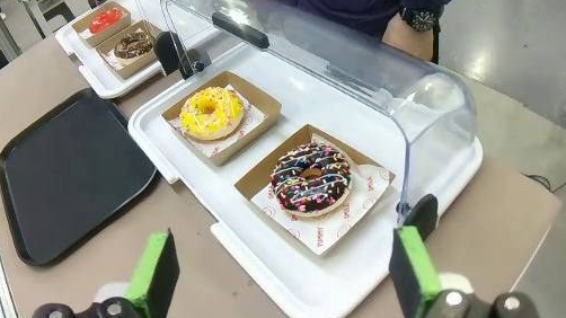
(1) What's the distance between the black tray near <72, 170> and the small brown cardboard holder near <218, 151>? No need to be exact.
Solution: They're about 27 cm apart.
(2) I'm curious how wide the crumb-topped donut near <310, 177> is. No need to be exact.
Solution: About 9 cm, judging by the image.
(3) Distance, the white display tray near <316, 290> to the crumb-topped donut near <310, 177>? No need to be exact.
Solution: It comes to 13 cm.
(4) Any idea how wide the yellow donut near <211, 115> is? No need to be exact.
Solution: Best guess: 9 cm.
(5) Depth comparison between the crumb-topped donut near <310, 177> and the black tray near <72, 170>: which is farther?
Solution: Probably the black tray.
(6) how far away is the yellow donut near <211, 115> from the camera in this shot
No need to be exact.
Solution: I'd say 56 cm.
